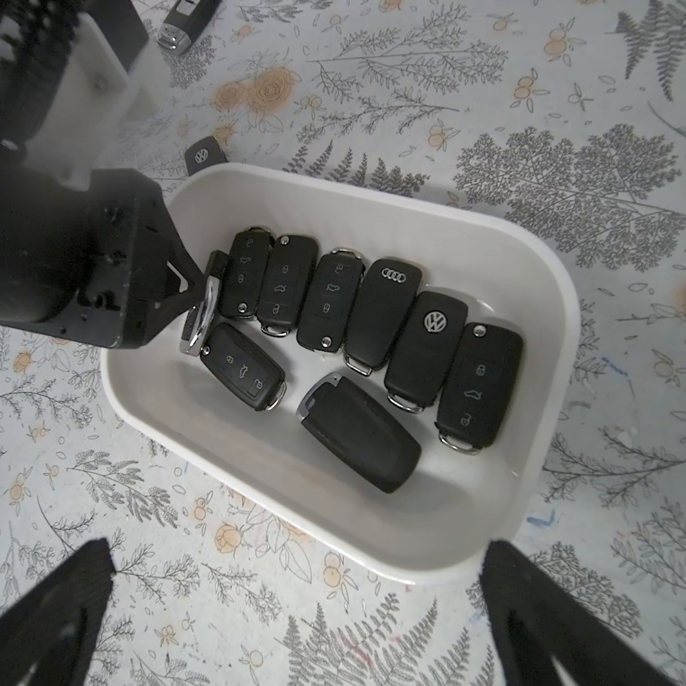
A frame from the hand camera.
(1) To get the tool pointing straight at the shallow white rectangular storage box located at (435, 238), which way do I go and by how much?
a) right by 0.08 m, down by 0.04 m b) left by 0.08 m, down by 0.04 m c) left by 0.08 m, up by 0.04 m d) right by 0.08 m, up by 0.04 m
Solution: d
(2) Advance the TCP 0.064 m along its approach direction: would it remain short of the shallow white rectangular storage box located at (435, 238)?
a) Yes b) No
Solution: a
